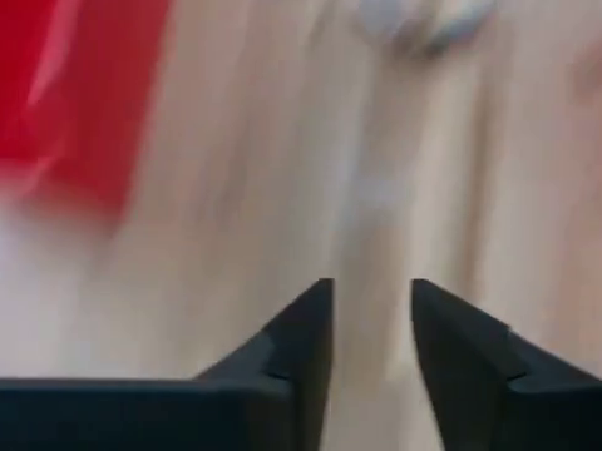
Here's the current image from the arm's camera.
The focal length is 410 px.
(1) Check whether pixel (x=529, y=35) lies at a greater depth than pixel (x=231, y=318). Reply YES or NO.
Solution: YES
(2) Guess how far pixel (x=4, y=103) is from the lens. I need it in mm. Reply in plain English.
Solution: Pixel (x=4, y=103) appears at a camera distance of 247 mm.
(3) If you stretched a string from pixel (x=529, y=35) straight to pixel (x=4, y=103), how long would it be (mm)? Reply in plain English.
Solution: The direct distance between pixel (x=529, y=35) and pixel (x=4, y=103) works out to 341 mm.
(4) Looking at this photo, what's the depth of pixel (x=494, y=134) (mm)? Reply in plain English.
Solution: The distance between the lens and pixel (x=494, y=134) is 257 mm.
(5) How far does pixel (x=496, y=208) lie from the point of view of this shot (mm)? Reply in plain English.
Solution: The camera is separated from pixel (x=496, y=208) by 245 mm.
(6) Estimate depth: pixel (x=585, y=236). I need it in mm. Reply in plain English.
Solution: The camera sees pixel (x=585, y=236) at a depth of 239 mm.
